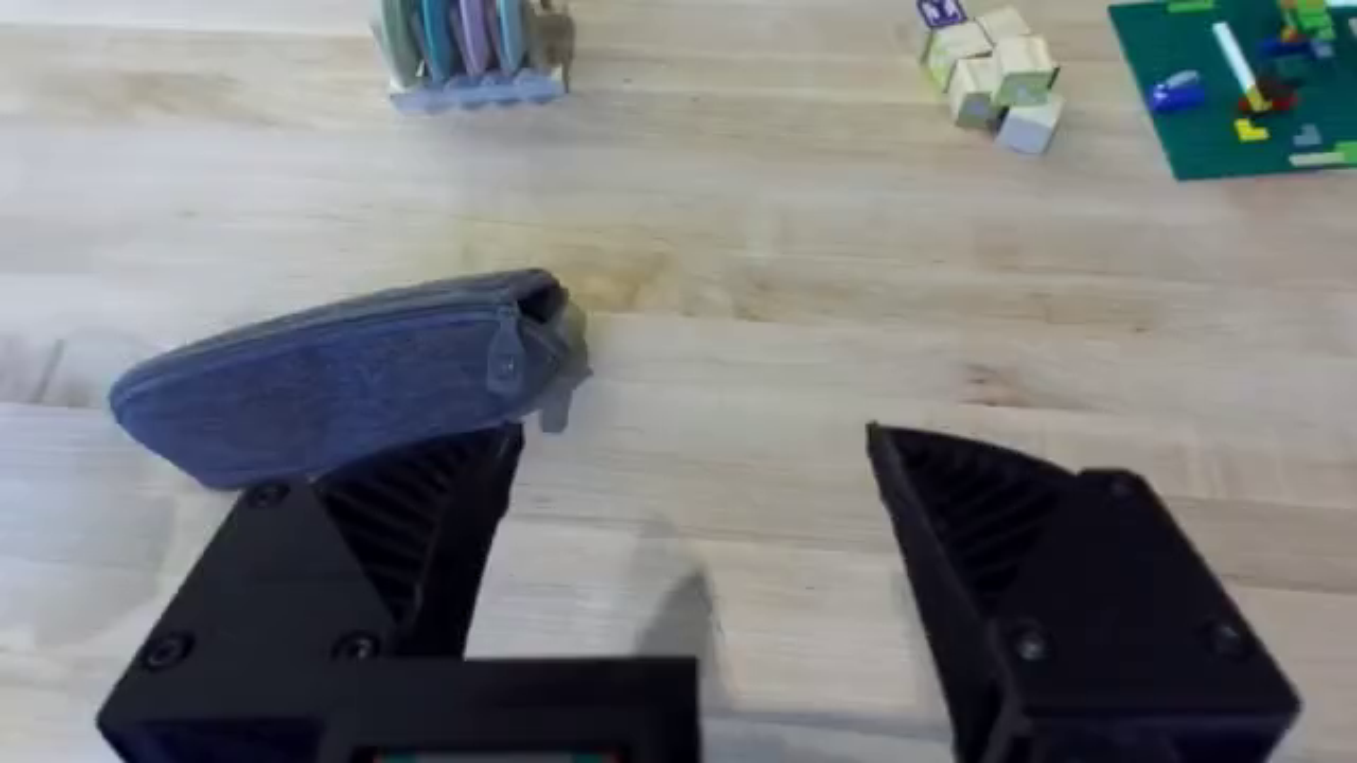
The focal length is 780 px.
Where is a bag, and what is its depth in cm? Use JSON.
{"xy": [340, 382], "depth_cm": 40.0}
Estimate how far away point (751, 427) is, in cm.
45.1
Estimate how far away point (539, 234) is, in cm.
51.5
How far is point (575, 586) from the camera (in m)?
0.418
